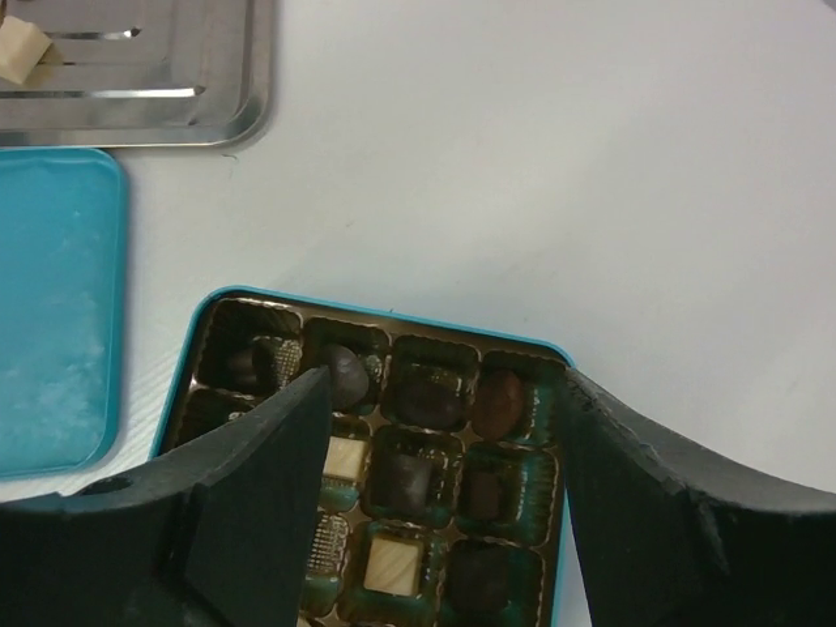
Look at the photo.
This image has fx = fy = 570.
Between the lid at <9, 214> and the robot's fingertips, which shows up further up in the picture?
The lid at <9, 214>.
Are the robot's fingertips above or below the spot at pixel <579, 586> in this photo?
Above.
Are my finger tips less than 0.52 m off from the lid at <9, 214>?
Yes.
